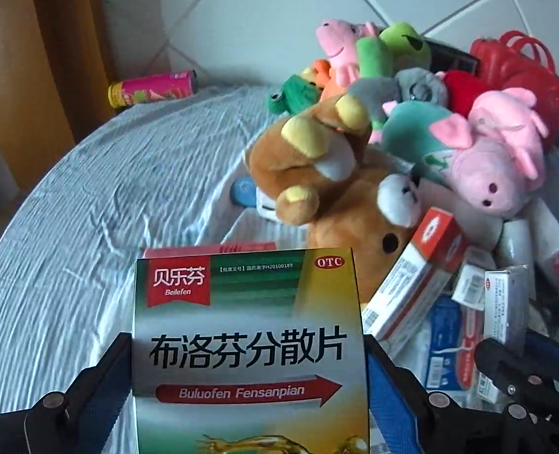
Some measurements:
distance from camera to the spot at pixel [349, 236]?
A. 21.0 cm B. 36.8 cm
A.
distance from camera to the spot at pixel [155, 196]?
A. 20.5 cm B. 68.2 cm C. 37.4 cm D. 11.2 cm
C.
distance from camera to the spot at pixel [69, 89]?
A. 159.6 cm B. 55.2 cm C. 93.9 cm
B.
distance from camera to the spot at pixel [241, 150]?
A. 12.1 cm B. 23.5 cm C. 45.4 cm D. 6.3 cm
C.
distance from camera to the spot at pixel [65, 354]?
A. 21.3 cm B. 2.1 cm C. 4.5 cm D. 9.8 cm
A.
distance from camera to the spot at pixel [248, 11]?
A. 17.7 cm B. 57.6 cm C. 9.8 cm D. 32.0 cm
B.
